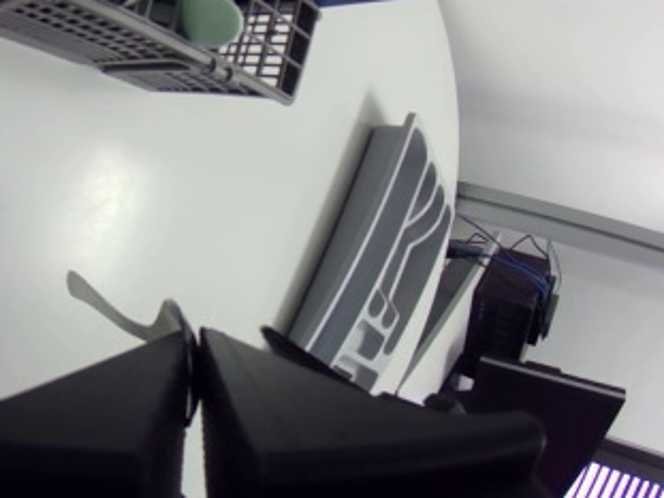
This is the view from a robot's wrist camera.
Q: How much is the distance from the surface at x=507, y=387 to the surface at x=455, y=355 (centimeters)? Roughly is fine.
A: Estimated: 24cm.
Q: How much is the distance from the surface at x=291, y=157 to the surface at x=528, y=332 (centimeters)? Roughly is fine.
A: Estimated: 115cm.
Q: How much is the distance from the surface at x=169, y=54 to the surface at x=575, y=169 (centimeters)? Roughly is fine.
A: Estimated: 118cm.
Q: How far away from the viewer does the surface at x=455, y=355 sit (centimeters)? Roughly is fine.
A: 147cm, roughly.
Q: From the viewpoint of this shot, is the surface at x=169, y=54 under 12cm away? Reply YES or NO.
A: NO
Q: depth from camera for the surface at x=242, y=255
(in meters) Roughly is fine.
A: That's 0.44m.
